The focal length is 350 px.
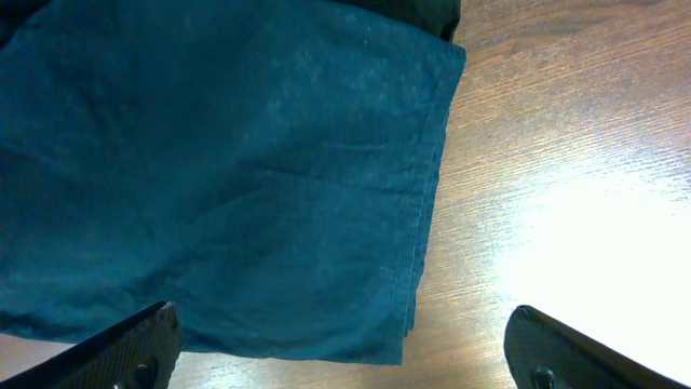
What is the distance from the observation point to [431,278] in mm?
301

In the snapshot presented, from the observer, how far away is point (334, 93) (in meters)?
0.271

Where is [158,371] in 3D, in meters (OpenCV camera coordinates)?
(-0.045, 0.043, 0.085)

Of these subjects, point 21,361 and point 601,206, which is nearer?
point 601,206

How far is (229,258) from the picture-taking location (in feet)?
1.019

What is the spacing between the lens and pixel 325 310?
0.313 m

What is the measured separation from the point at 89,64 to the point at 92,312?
0.232 m

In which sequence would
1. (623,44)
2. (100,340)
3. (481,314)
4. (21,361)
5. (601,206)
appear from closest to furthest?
1. (100,340)
2. (623,44)
3. (601,206)
4. (481,314)
5. (21,361)

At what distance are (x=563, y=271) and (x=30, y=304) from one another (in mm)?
496

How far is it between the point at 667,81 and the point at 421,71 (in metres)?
0.176

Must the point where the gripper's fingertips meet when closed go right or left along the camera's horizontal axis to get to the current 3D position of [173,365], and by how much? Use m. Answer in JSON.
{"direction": "left", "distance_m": 0.045}

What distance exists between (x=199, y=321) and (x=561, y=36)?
1.266 feet

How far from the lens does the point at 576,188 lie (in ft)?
0.893

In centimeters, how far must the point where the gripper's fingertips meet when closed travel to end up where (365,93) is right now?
20.7

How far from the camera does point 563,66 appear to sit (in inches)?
10.13

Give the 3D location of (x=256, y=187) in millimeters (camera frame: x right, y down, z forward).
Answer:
(-72, -5, 296)

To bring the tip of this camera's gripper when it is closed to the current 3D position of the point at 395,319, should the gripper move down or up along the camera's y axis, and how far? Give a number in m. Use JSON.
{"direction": "down", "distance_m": 0.076}

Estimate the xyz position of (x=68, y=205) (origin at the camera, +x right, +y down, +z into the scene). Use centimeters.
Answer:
(-24.9, 1.2, 31.6)

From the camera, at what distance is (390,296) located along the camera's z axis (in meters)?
0.304

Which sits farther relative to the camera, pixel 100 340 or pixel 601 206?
pixel 601 206

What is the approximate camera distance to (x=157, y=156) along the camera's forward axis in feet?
0.980

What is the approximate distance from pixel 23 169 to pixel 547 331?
16.12 inches

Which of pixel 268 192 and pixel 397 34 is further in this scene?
pixel 268 192

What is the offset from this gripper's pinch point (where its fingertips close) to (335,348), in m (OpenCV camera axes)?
(-0.006, 0.107, 0.225)

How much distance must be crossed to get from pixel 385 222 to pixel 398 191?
0.028 metres

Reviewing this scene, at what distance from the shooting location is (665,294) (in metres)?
0.278

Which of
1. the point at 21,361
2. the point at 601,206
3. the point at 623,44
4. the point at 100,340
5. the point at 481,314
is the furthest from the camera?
the point at 21,361
